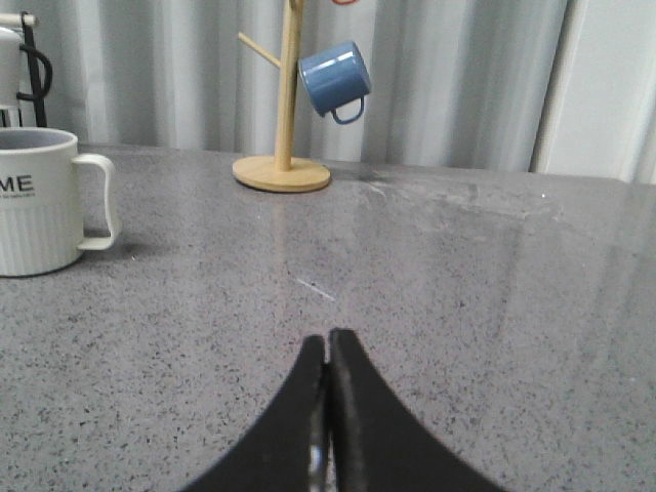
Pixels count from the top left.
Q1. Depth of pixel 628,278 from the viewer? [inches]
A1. 17.5 inches

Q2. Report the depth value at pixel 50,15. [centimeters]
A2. 73.1 centimeters

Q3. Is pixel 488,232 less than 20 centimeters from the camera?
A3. Nope

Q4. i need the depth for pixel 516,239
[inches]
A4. 20.3 inches

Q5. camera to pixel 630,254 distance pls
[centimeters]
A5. 49.7 centimeters

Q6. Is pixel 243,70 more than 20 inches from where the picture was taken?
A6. Yep

